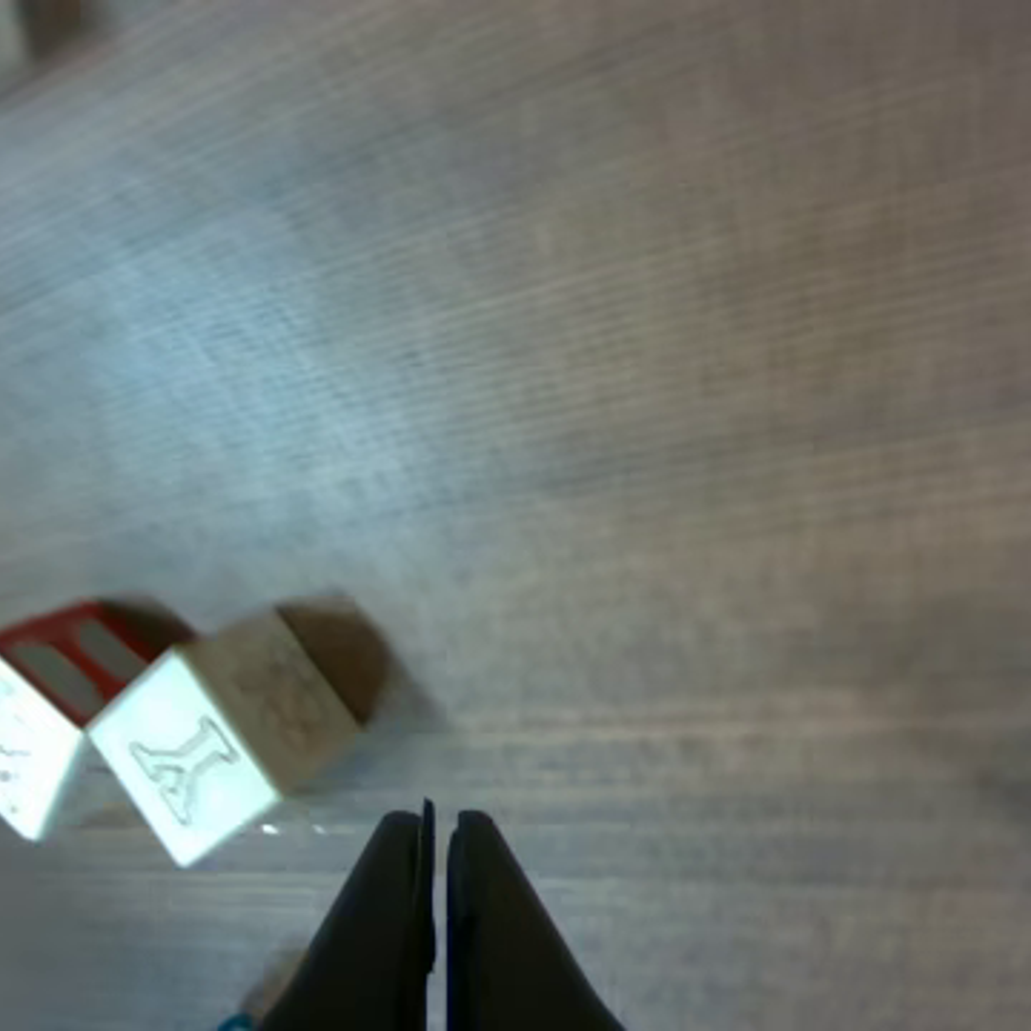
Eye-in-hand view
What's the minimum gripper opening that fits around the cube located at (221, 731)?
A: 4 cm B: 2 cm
A
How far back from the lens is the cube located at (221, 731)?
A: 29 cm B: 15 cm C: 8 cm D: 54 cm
B
